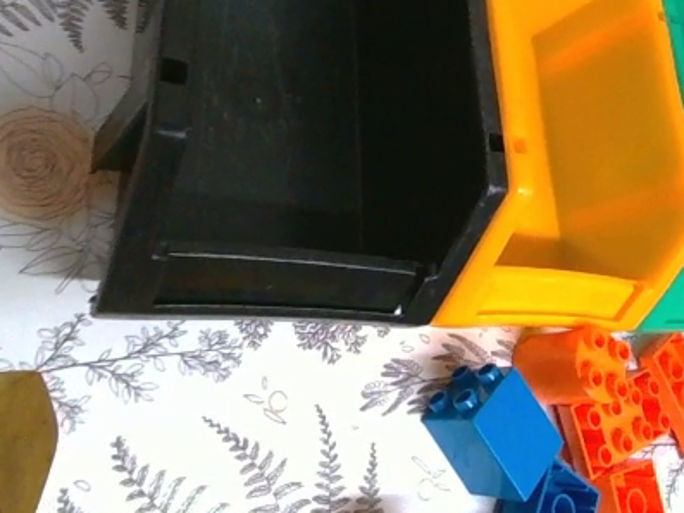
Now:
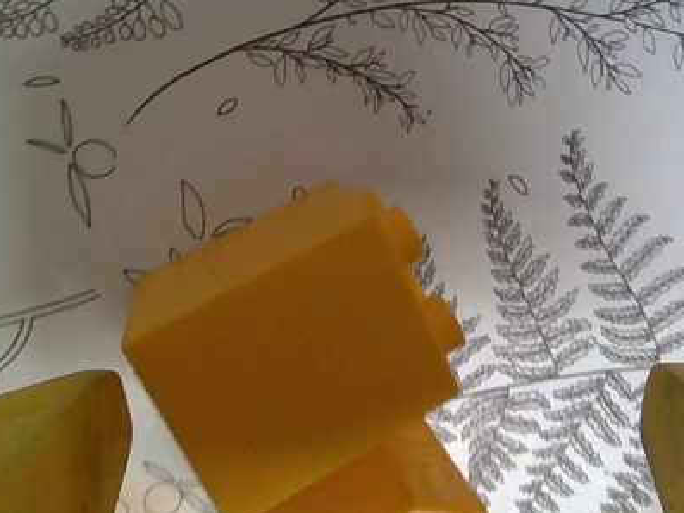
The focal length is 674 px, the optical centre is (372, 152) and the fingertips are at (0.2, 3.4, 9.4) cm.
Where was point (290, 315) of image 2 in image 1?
out of view
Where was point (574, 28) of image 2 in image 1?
[104, 371]
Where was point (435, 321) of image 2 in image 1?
out of view
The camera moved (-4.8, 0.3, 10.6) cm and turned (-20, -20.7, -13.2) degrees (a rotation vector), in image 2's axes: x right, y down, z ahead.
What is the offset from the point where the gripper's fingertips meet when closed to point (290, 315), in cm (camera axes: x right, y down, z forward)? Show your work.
Same point in image 1: out of view, so can't triangulate
Depth ≈ 9.1 cm
Right of the camera = (x - centre x) * depth / focal length = (290 - 372) * 9.1 / 674 = -1.1 cm
Down from the camera = (y - centre y) * depth / focal length = (315 - 152) * 9.1 / 674 = 2.2 cm
Offset = (right, down, depth) - fingertips = (-1.1, 2.2, 9.1) - (0.2, 3.4, 9.4) = (-1.3, -1.2, -0.3) cm
If I closed now, would that point be between the fingertips? maybe
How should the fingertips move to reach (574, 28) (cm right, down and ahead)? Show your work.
Same point in image 1: (104, 371)
Lens distortion: small
With the camera's turn undone = (104, 371) rotated by (20, 20.7, 13.2) degrees = (353, 89)
Shift in x = 353 - 574 = -221 px
Pixels from centre = 353 - 372 = -19 px
Depth = (focal length * move right - pixels from centre * move ahead) / shift = (674 * (-4.8) - (-19) * 10.6) / (-221) = (-3235.2 - (-201.4)) / (-221) = -3033.8 / (-221) = 13.7 cm
Right of the camera = (x - centre x) * depth / focal length = (574 - 372) * 13.7 / 674 = 4.1 cm
Down from the camera = (y - centre y) * depth / focal length = (28 - 152) * 13.7 / 674 = -2.5 cm
Offset = (right, down, depth) - fingertips = (4.1, -2.5, 13.7) - (0.2, 3.4, 9.4) = (3.9, -5.9, 4.3) cm
If I closed now, would that point be between the fingertips? no
